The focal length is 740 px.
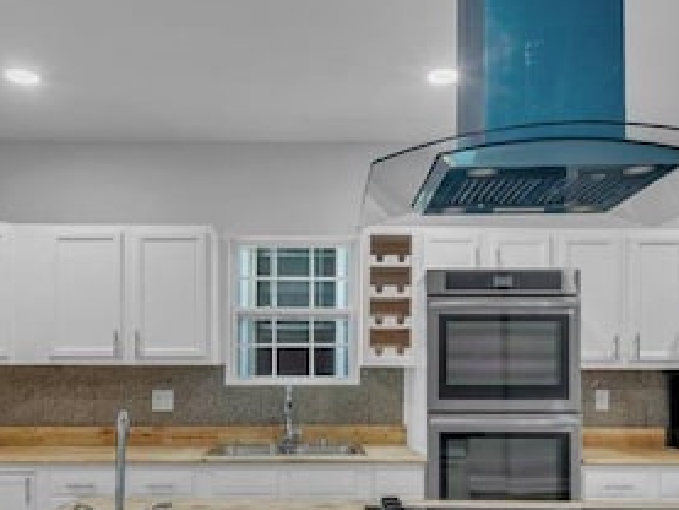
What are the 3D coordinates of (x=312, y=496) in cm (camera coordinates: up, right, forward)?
(-126, -14, 373)

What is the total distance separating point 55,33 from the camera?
315 centimetres

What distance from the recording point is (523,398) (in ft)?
12.2

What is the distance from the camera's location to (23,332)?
400 cm

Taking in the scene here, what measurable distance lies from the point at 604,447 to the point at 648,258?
113cm

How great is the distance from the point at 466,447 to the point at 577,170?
6.89 ft

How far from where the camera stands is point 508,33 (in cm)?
188

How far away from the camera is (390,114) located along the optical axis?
4.14m

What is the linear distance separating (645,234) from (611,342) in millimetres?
633

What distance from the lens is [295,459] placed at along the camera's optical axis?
12.3 feet

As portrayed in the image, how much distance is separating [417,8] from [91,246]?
85.7 inches

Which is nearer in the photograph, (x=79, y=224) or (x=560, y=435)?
(x=560, y=435)

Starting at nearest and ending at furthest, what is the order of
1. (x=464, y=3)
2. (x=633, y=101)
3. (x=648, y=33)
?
(x=464, y=3) → (x=648, y=33) → (x=633, y=101)

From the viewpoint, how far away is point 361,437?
171 inches

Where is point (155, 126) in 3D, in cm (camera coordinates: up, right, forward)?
(71, -105, 430)

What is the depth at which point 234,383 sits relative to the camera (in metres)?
4.22

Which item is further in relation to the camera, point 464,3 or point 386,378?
point 386,378

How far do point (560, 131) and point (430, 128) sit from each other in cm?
265

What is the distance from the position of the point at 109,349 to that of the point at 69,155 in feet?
4.27

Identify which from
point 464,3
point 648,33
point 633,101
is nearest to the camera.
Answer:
point 464,3

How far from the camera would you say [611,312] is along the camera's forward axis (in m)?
4.22

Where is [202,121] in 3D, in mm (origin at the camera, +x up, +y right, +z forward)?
(718, -768, 4222)

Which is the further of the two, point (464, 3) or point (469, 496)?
point (469, 496)
